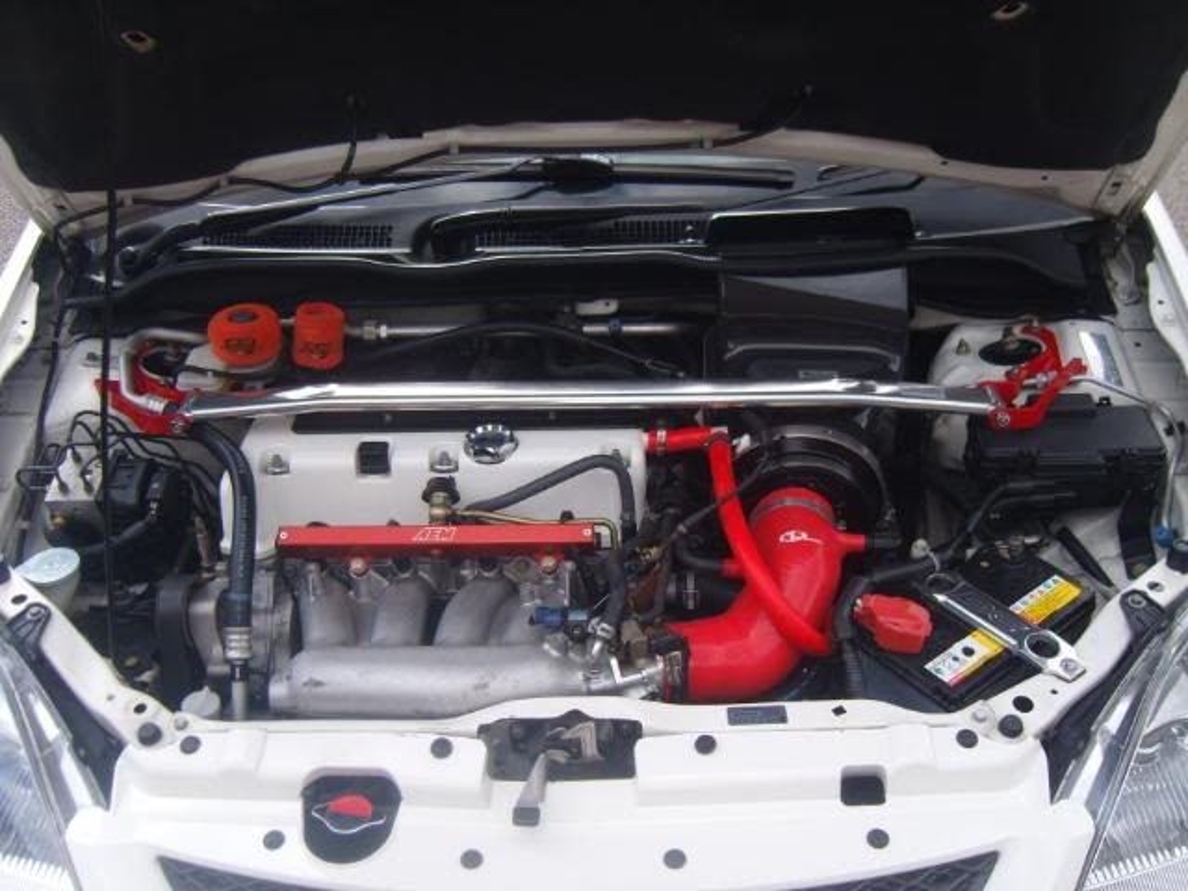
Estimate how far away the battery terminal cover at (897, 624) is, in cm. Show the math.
Edges: (853, 618), (931, 618)
Physical size ≈ 8.0 cm
Size in the image = 931 - 853 = 78 px
Focal length ≈ 1200 px
Depth = focal length × physical size / size in the image = 1200 × 8.0 / 78 = 123.1 cm
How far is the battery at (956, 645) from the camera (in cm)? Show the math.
Edges: (846, 683), (1093, 595)
Physical size ≈ 29.0 cm
Size in the image = √((1093 - 846)² + (683 - 595)²) = 262 px
Depth = focal length × physical size / size in the image = 1200 × 29.0 / 262 = 132.8 cm
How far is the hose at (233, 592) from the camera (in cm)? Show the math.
Edges: (200, 422), (246, 716)
Physical size ≈ 33.3 cm
Size in the image = √((246 - 200)² + (716 - 422)²) = 298 px
Depth = focal length × physical size / size in the image = 1200 × 33.3 / 298 = 134.1 cm
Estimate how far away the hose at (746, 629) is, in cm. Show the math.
Edges: (830, 504), (690, 700)
Physical size ≈ 26.6 cm
Size in the image = √((830 - 690)² + (700 - 504)²) = 241 px
Depth = focal length × physical size / size in the image = 1200 × 26.6 / 241 = 132.4 cm
